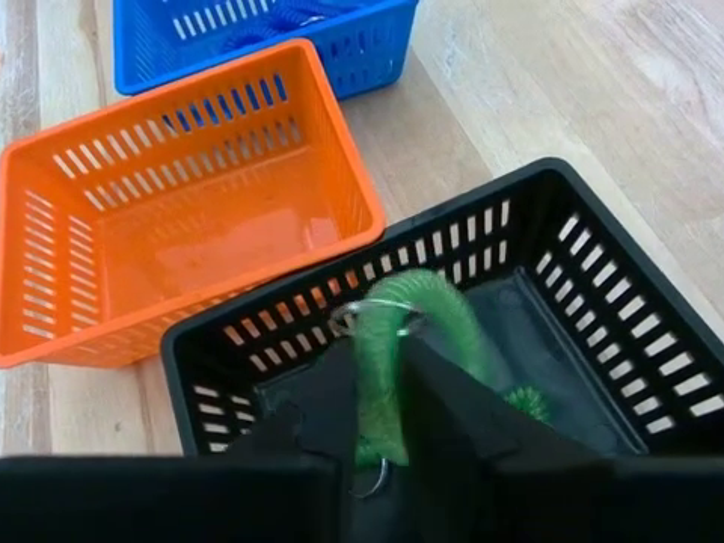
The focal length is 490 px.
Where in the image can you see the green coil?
[379, 376]

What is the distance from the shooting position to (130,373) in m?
0.213

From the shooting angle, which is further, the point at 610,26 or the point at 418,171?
the point at 610,26

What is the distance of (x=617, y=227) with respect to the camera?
6.16 inches

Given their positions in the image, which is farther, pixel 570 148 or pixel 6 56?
pixel 6 56

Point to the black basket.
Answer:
[687, 302]

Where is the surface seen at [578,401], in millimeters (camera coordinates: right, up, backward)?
(79, -48, -184)

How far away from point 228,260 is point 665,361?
7.10 inches

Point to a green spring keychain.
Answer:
(423, 308)

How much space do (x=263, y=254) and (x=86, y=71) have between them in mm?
205

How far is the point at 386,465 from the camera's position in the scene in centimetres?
17.9

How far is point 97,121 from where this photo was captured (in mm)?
213

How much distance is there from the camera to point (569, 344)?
194 millimetres

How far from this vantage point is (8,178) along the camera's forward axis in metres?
0.203

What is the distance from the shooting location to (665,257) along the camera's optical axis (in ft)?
0.664

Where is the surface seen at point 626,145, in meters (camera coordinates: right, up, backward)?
(0.120, 0.058, -0.229)

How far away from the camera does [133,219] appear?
250 mm

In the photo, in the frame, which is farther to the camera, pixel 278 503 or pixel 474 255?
pixel 474 255

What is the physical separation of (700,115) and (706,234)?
0.206ft

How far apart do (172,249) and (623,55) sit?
0.820 feet
